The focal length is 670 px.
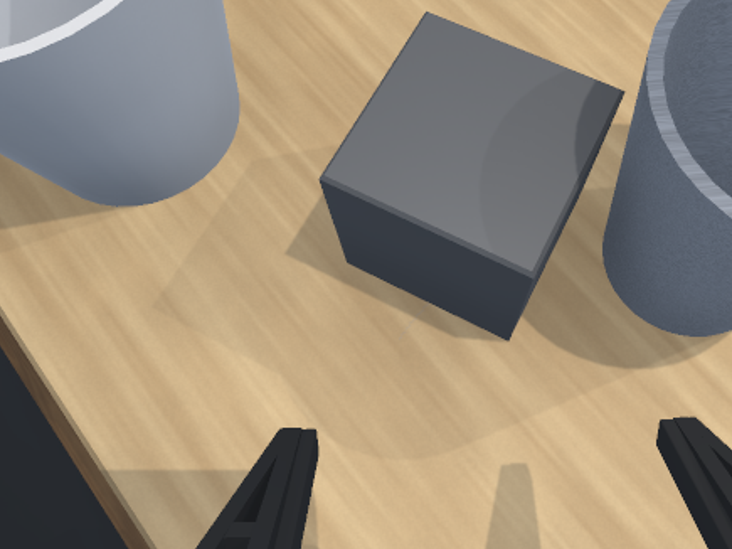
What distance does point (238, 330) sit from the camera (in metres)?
0.190

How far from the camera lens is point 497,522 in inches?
6.50

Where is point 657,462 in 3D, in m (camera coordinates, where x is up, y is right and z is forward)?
(-0.049, 0.076, 0.166)

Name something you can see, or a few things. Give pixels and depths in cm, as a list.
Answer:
- cube (466, 170): 14.4 cm

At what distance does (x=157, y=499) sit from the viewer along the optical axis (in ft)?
0.578

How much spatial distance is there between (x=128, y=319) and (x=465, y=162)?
0.355 feet

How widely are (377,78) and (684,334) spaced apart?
12.2cm

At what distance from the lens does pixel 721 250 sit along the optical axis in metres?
0.117

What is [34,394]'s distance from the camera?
1.170 metres

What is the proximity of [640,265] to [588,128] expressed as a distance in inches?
1.38

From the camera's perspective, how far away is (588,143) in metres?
0.143

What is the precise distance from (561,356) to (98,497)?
3.569 ft

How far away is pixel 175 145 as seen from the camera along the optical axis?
0.183 m

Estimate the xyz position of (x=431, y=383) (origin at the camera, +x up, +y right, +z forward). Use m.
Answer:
(-0.029, 0.018, 0.179)

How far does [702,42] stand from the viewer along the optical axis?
0.139m
